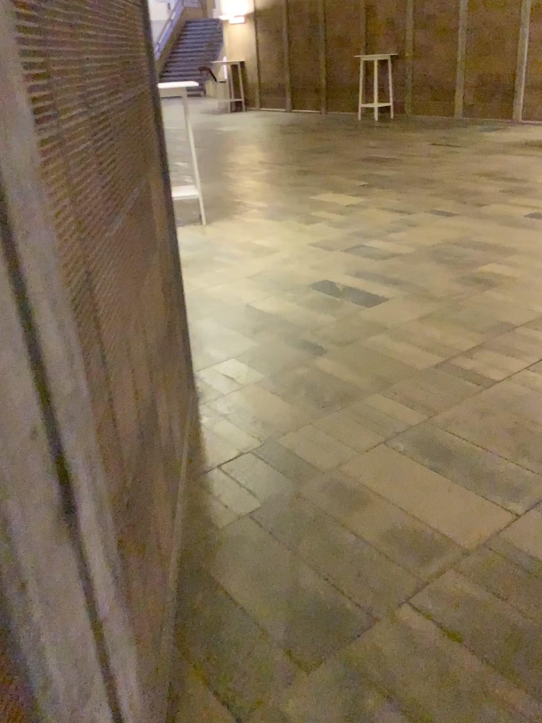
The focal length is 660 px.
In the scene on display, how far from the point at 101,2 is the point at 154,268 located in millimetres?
799

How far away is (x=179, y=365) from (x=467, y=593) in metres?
1.19

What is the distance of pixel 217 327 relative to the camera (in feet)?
12.2

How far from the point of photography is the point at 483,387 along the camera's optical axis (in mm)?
2953

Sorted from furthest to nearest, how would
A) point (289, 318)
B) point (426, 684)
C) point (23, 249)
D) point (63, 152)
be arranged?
1. point (289, 318)
2. point (426, 684)
3. point (63, 152)
4. point (23, 249)

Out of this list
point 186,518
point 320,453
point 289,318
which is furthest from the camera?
point 289,318

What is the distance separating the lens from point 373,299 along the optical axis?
399cm

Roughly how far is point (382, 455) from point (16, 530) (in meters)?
1.86

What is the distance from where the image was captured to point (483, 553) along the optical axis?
6.60ft

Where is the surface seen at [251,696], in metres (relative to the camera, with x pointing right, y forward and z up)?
(-0.05, 1.61, -0.81)

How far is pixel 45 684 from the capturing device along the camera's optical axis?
90 cm

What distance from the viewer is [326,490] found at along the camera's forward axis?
2341 millimetres

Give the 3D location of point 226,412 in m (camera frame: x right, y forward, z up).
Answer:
(-0.19, 2.89, -0.22)

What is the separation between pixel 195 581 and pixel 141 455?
478 mm

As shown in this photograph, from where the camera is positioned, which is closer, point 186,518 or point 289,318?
point 186,518

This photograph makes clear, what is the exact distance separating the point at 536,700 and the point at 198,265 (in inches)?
148

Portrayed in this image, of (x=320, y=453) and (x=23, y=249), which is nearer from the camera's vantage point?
(x=23, y=249)

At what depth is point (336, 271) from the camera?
14.7 feet

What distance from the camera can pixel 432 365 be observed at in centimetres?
318

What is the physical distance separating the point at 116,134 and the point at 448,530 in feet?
5.06

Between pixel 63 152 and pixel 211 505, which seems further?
pixel 211 505

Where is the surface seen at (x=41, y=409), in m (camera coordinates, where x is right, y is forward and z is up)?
(-0.31, 0.91, -0.07)

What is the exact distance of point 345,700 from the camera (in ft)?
5.21
